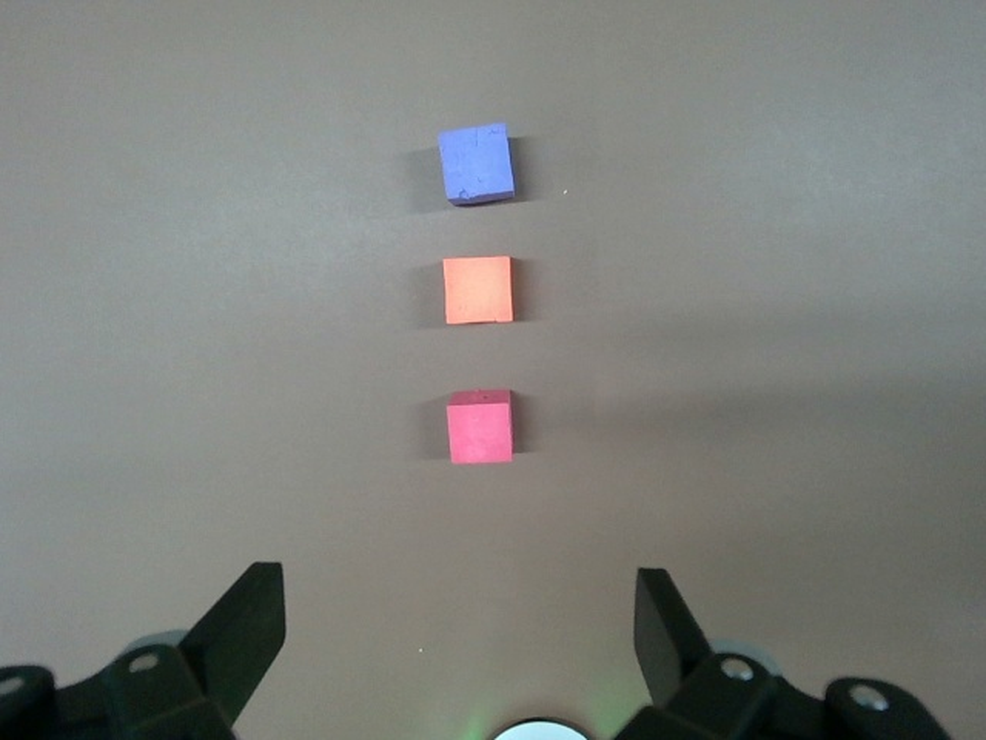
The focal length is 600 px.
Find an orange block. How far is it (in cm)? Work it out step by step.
Pixel: (478, 281)
Edges: (446, 291), (511, 288)
Apparent size = √((511 - 446)² + (291 - 288)²) = 65 px
Physical size ≈ 6.0 cm
Depth = focal length × physical size / apparent size = 600 × 6.0 / 65 = 55.4 cm
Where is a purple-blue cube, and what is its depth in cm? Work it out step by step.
Pixel: (478, 170)
Edges: (471, 128), (482, 203)
Apparent size = √((482 - 471)² + (203 - 128)²) = 76 px
Physical size ≈ 6.5 cm
Depth = focal length × physical size / apparent size = 600 × 6.5 / 76 = 51.3 cm
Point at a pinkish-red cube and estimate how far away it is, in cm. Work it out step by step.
Pixel: (481, 435)
Edges: (478, 390), (481, 462)
Apparent size = √((481 - 478)² + (462 - 390)²) = 72 px
Physical size ≈ 7.3 cm
Depth = focal length × physical size / apparent size = 600 × 7.3 / 72 = 60.8 cm
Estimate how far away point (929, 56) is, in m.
0.554
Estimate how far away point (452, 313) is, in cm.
55.7
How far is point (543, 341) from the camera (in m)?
0.618
